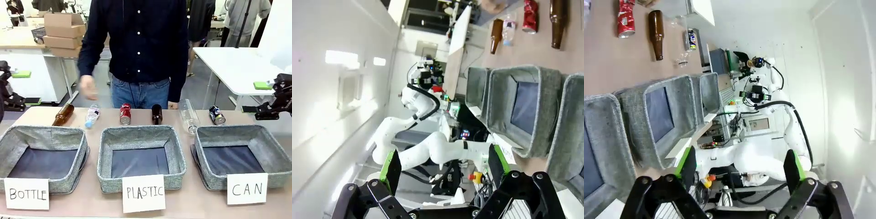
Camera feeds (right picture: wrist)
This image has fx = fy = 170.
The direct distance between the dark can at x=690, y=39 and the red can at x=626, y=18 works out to 53 centimetres.
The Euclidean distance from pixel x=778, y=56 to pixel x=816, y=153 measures 201 centimetres.
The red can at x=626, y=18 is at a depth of 33 centimetres.
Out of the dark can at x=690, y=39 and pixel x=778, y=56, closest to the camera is the dark can at x=690, y=39.
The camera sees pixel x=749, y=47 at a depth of 289 centimetres.
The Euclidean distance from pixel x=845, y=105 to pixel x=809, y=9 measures 186 centimetres.
